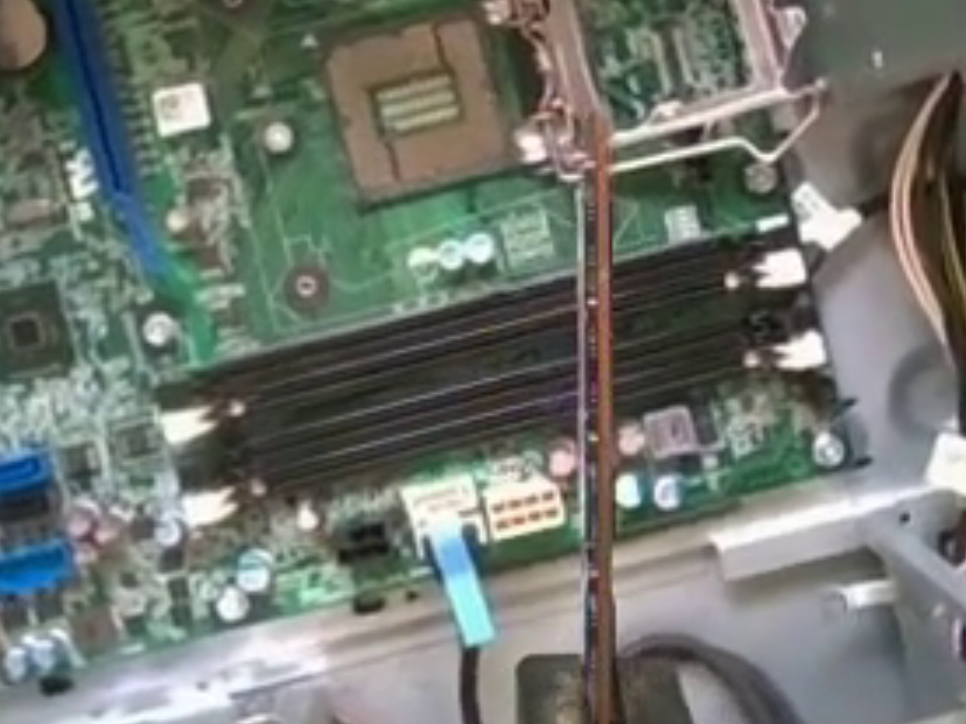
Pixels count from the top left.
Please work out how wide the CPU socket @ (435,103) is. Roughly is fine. about 4 cm
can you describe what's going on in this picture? it's a close look at a green circuit board inside a metal computer case, with a square brown cpu socket near the top and long black memory slots across the middle. a thin, dark upright strip with a coppery edge runs in front of the board, and there are bundled wires over on the right.
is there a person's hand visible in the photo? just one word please no
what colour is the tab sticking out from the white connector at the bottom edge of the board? light blue
